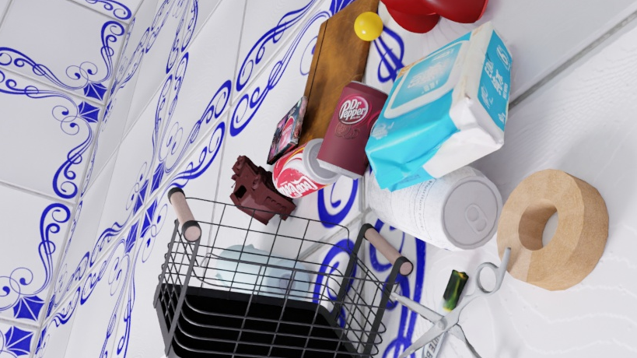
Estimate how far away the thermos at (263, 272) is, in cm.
98.6
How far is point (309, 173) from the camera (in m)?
0.941
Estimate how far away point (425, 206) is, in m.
0.644
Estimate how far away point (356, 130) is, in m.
0.862
